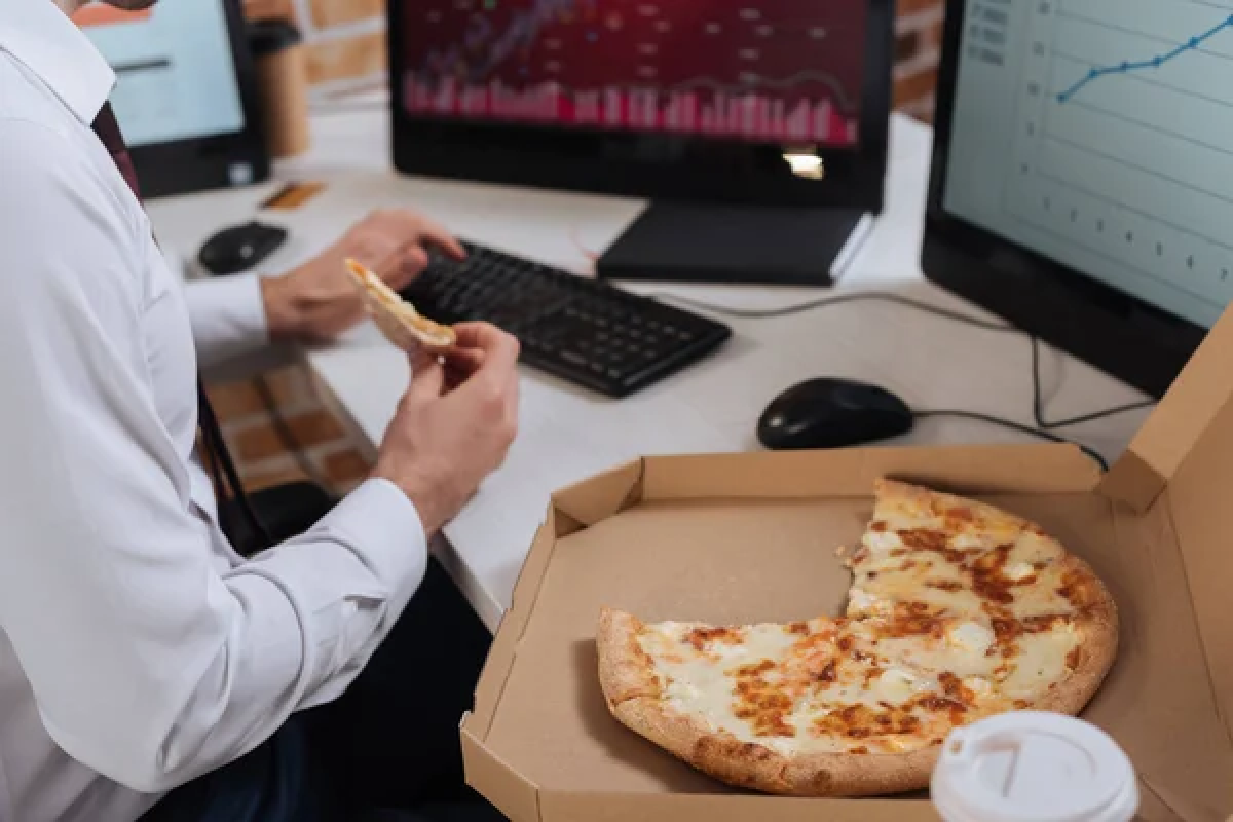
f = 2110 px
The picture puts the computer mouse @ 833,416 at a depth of 1.47 meters.
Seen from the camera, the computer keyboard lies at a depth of 1.67 meters.
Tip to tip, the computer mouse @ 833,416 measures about 0.11 meters.
